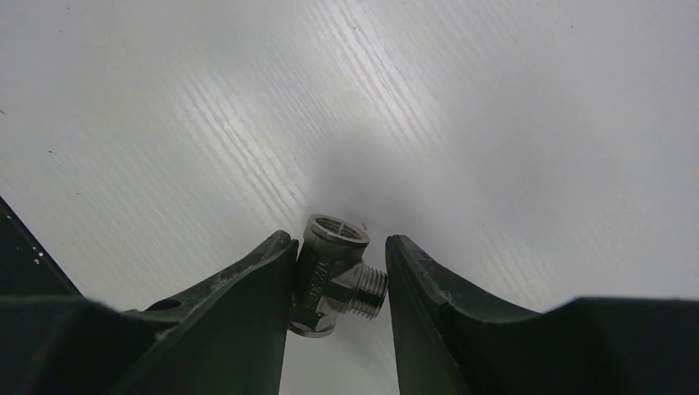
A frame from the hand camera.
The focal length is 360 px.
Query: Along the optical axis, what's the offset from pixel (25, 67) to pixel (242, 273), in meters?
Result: Approx. -0.079m.
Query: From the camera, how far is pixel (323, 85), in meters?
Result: Approx. 0.165m.
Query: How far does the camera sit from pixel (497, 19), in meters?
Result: Approx. 0.158m.
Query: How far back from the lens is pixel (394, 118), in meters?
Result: Approx. 0.166m.
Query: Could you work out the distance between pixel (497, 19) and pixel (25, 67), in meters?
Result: Approx. 0.226m.
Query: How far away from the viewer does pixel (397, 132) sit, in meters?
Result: Approx. 0.167m.
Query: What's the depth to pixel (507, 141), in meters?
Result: Approx. 0.165m.
